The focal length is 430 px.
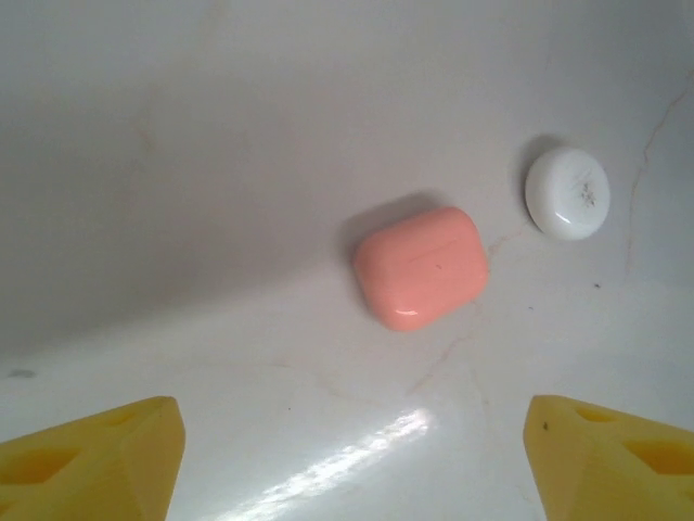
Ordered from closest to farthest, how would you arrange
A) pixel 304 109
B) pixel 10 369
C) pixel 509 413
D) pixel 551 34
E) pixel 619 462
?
pixel 619 462
pixel 10 369
pixel 304 109
pixel 509 413
pixel 551 34

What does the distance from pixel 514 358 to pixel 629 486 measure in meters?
0.164

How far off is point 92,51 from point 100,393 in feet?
0.398

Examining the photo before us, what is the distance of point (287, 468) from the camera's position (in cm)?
16.9

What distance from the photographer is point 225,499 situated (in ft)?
0.524

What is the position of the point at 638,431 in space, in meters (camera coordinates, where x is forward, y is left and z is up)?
(0.070, -0.048, -0.029)

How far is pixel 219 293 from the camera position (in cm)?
16.4

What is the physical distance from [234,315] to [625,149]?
0.251m

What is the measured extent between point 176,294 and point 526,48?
8.69 inches

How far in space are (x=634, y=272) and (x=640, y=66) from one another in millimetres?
133

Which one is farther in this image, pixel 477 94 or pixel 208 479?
pixel 477 94

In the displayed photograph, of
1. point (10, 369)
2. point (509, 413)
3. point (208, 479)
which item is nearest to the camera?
point (10, 369)

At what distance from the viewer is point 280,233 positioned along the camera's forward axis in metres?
0.174

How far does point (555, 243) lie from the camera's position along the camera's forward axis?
23.3 centimetres

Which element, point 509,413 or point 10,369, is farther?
point 509,413

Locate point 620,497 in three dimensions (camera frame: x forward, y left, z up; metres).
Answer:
(0.062, -0.040, -0.035)

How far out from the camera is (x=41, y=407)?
0.458 feet

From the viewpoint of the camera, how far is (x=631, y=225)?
0.846 ft

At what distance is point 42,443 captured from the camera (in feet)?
0.225

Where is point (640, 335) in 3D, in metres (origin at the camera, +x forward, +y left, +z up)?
(0.255, -0.176, -0.047)

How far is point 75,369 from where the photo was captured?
14.4 cm

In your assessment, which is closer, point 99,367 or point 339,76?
point 99,367

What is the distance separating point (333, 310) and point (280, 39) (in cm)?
11.7
